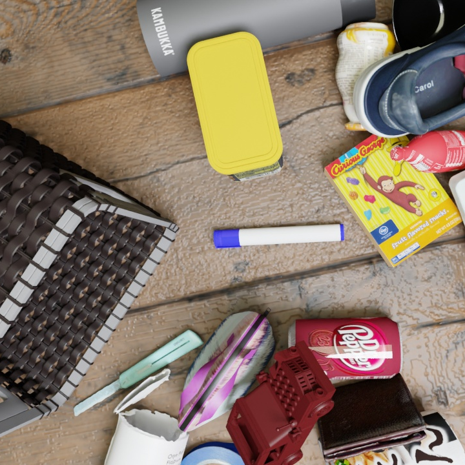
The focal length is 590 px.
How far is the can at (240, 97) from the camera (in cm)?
61.5
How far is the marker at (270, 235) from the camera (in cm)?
65.0
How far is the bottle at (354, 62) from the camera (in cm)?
62.9
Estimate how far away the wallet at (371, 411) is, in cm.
59.0
